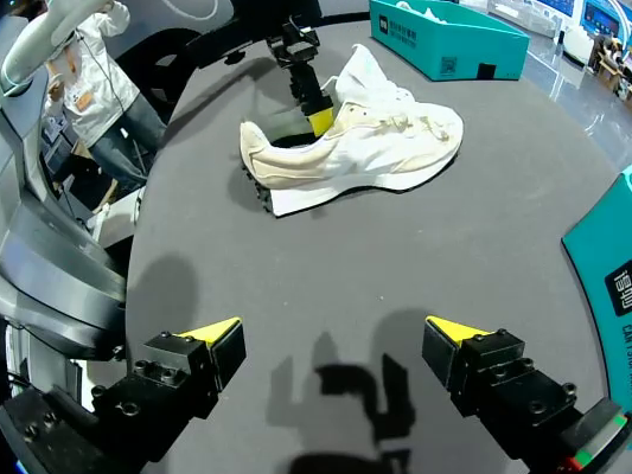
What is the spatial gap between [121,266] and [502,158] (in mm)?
977

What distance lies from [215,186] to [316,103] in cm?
21.6

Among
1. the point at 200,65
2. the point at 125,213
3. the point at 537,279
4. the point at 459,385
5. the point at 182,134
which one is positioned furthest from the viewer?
the point at 125,213

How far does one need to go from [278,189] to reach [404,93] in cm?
18.8

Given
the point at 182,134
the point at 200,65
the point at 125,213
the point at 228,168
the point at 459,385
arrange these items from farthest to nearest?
the point at 125,213
the point at 182,134
the point at 228,168
the point at 200,65
the point at 459,385

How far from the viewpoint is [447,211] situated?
269 millimetres

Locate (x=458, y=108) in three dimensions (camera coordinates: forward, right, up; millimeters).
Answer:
(359, 254, 234)

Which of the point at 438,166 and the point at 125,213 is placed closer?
the point at 438,166

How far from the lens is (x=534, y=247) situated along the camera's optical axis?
8.72 inches

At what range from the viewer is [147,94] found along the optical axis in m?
1.689

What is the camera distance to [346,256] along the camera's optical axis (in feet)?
0.879

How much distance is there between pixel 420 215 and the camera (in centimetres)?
27.4

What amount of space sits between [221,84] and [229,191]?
1.436 feet

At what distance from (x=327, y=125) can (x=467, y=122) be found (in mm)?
273

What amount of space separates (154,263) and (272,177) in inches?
8.76

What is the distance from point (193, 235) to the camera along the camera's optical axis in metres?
0.323

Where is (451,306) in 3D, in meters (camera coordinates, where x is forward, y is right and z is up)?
(0.219, 0.134, -0.071)

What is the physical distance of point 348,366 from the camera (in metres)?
0.213

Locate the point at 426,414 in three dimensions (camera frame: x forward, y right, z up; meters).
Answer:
(0.174, 0.099, -0.166)

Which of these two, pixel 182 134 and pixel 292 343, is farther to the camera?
pixel 182 134

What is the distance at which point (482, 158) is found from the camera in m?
0.297

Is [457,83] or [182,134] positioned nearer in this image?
[457,83]

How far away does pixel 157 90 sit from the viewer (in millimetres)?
1734
